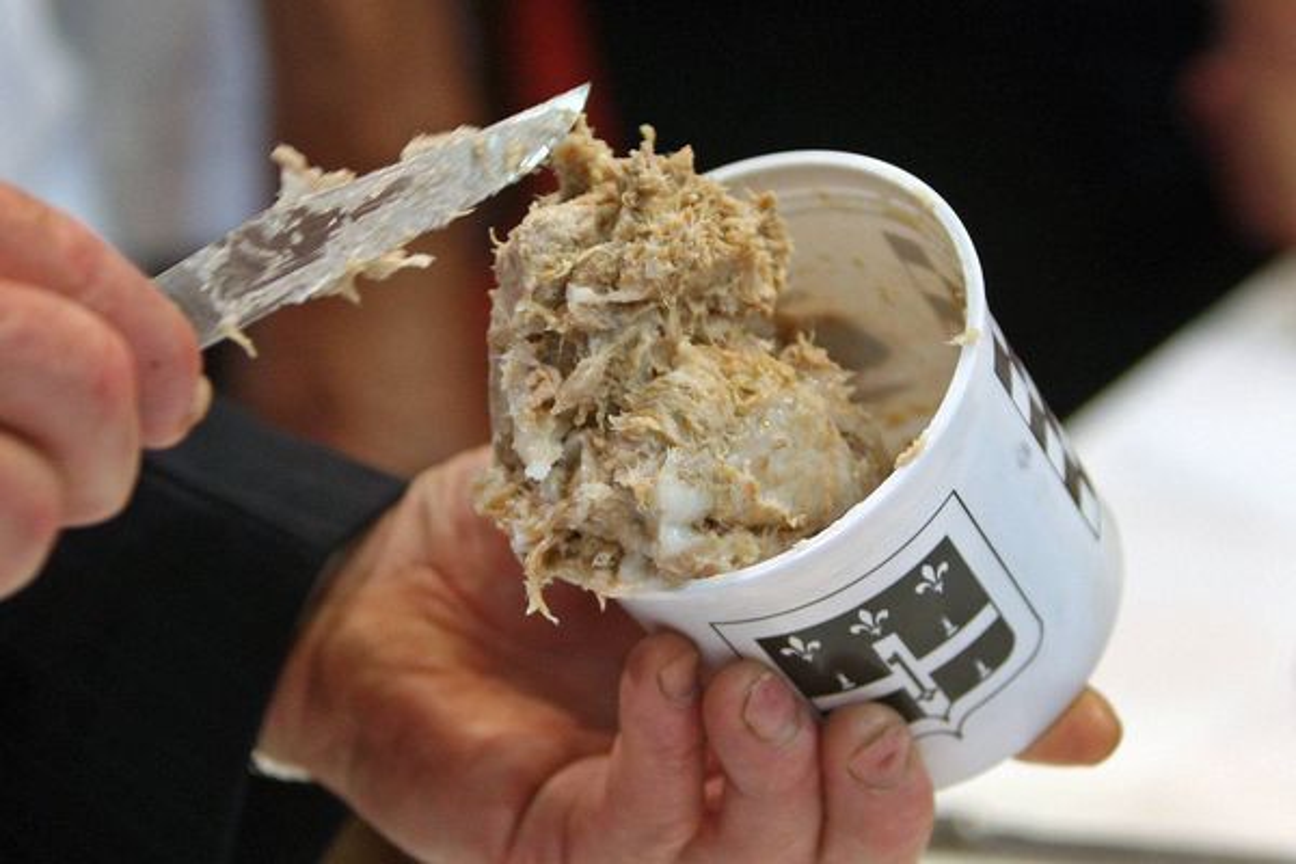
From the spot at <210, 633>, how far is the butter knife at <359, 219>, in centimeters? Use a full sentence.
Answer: The 3D distance between the spot at <210, 633> and the butter knife at <359, 219> comes to 14.9 centimeters.
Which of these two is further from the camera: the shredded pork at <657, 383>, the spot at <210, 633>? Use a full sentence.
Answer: For the shredded pork at <657, 383> versus the spot at <210, 633>, the deeper object is the spot at <210, 633>.
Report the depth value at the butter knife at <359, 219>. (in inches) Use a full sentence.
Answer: The butter knife at <359, 219> lies at roughly 16.1 inches from the camera.
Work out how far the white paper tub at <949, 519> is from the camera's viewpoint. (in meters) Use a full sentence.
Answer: Seen from the camera, the white paper tub at <949, 519> lies at a depth of 0.404 meters.
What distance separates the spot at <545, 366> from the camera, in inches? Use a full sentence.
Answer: The spot at <545, 366> is at a depth of 16.5 inches.
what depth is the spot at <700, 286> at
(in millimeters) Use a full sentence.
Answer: Along the camera's viewing axis, the spot at <700, 286> is 425 millimeters out.
